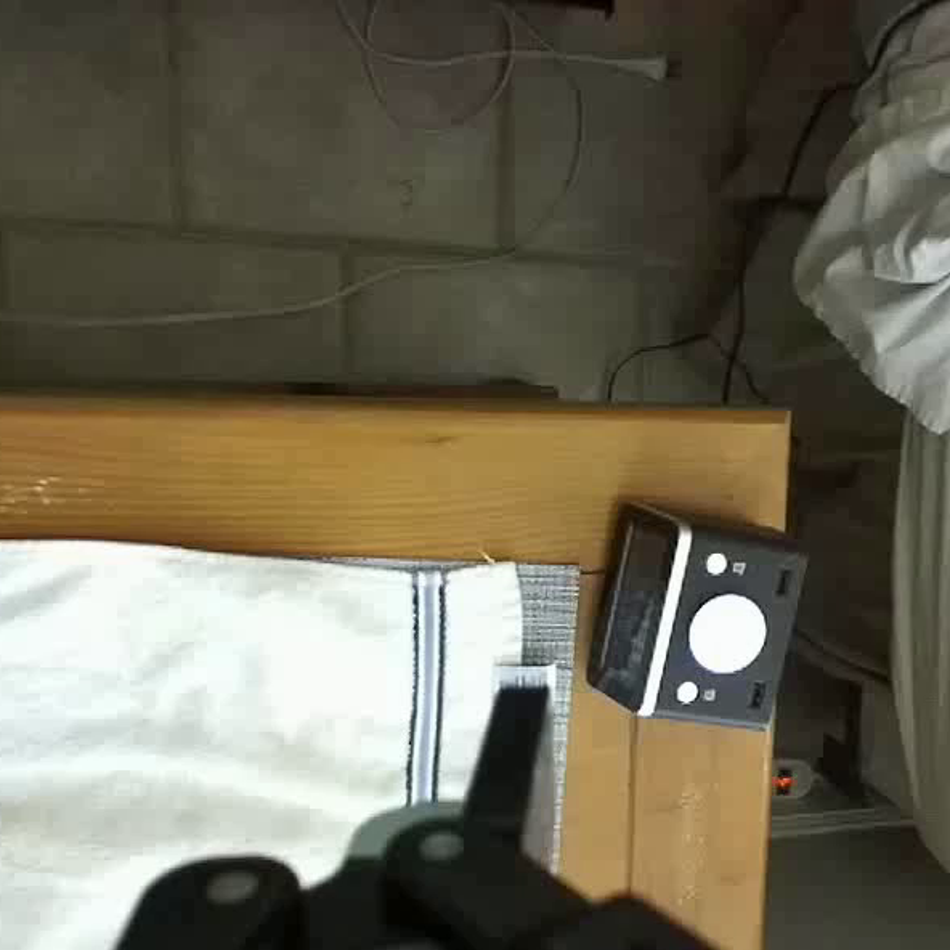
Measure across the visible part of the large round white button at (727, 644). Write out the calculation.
Real span ~ 3.9 cm
Endpoints: (727, 594), (727, 673)
Apparent span = 673 - 594 = 79 px
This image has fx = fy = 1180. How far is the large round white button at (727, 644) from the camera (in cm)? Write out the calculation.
Distance = focal length * real span / apparent span = 1180 * 3.9 / 79 = 58.3 cm
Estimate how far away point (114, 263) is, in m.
1.10
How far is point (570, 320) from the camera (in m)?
1.24
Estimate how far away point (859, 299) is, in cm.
83.7
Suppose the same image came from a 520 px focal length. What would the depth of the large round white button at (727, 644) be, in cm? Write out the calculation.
Distance = focal length * real span / apparent span = 520 * 3.9 / 79 = 25.7 cm
